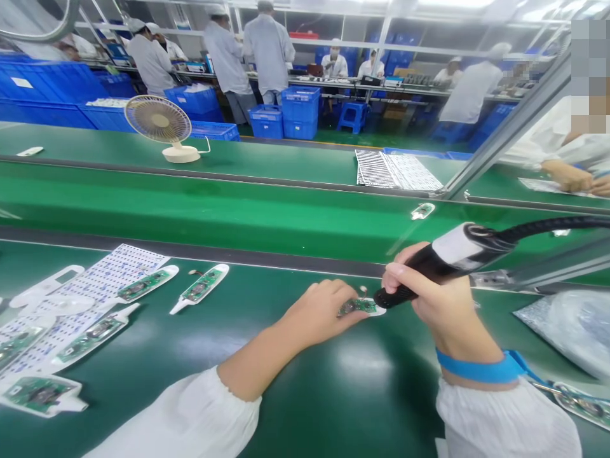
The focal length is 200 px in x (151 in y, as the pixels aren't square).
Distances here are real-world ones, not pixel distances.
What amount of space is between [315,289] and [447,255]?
0.719ft

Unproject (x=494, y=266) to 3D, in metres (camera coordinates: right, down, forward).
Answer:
(0.357, 0.093, 0.346)

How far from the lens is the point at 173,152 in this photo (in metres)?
0.691

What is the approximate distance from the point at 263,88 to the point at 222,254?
363.0cm

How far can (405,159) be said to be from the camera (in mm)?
785

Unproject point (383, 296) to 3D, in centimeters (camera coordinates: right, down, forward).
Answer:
(10.3, 11.6, 25.0)

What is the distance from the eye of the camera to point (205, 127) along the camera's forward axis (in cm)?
210.0

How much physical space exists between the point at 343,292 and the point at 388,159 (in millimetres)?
746

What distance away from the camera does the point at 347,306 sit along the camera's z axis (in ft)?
1.050

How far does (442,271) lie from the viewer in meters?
0.172

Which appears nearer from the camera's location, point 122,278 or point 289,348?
point 289,348

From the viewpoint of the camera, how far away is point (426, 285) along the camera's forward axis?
0.571 ft

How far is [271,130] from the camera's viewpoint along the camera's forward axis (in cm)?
267.3

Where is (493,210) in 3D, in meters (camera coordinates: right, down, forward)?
(1.135, -0.146, 1.098)

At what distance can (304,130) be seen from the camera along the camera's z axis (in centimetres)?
272.5

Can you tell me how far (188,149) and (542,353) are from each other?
3.601 feet

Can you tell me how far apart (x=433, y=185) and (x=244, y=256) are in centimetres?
64.8

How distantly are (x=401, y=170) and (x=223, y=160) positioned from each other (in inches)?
27.07

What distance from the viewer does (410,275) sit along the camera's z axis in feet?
0.589
